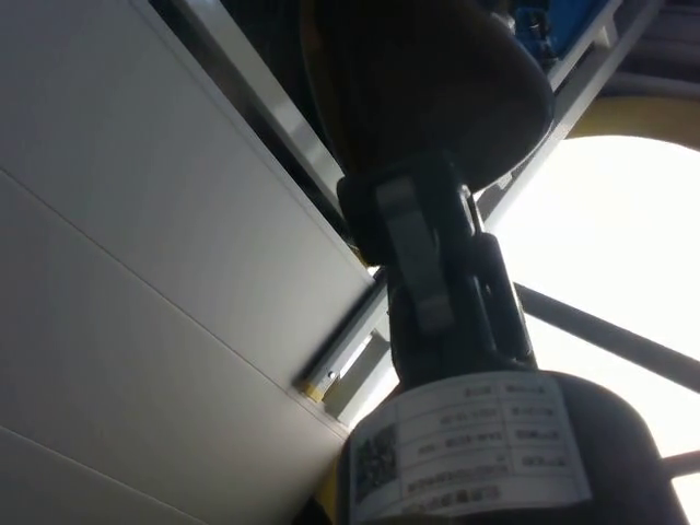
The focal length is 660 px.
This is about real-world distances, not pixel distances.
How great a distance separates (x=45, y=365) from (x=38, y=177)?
354 millimetres

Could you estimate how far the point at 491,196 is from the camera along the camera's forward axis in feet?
6.678

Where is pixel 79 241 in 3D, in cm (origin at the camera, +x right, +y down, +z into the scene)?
(-49.8, -6.1, 122.3)

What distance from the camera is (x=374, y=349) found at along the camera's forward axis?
1721 millimetres

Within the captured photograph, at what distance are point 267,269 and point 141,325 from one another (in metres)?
0.308

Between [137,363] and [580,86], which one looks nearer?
[137,363]

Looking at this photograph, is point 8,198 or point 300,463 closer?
point 8,198

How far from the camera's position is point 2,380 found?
1.213 meters

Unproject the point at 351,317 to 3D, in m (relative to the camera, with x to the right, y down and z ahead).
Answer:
(-0.001, 0.114, 1.734)

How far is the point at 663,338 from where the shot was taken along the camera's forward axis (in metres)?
1.570

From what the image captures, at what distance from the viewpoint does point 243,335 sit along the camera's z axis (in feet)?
5.024

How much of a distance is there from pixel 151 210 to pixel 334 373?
25.43 inches

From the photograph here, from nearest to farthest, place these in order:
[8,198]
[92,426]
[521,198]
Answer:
[8,198], [92,426], [521,198]

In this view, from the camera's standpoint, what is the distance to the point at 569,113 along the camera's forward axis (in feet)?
6.739

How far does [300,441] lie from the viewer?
1753 millimetres

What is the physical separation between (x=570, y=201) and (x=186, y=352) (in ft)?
3.857

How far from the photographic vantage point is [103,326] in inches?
51.23
